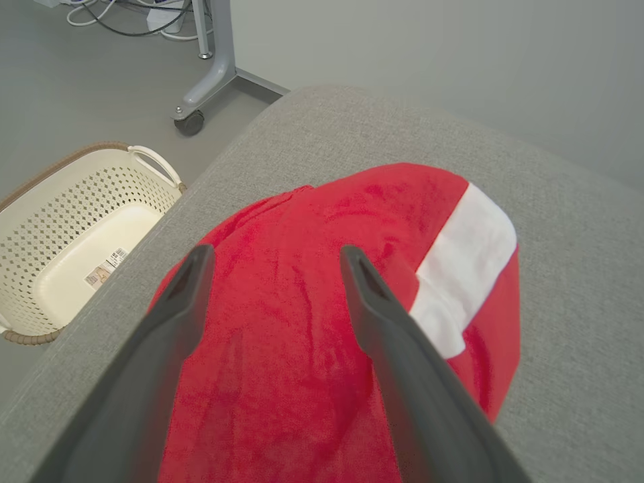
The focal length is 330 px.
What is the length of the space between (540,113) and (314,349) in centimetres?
55.5

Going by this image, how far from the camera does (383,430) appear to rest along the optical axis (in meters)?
0.15

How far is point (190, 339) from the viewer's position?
0.256ft

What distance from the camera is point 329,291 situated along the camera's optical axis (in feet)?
0.62

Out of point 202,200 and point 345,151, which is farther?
point 345,151

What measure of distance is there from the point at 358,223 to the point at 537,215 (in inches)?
6.05

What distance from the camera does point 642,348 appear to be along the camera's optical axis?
213 millimetres

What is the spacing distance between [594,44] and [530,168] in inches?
11.34

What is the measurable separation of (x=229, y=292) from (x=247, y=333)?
2.7 cm

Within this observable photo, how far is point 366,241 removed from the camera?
206 millimetres

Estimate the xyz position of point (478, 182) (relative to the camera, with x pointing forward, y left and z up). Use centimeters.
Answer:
(27.9, -12.7, 4.8)

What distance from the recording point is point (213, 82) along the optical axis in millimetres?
749

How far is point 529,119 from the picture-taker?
1.779 feet

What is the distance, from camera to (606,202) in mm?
286

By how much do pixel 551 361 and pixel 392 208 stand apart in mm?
129

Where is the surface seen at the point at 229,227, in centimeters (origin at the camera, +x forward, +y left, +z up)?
(22.2, 6.4, 1.0)

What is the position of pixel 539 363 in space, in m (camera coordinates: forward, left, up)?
(0.202, -0.127, -0.071)

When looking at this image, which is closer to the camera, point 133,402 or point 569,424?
point 133,402

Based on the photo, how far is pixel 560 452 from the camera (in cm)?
17.9

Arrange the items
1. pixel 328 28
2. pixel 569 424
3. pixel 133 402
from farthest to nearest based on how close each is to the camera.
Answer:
1. pixel 328 28
2. pixel 569 424
3. pixel 133 402

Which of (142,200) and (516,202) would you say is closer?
(516,202)

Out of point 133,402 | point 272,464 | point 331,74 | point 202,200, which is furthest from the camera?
point 331,74

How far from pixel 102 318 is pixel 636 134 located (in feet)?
2.27
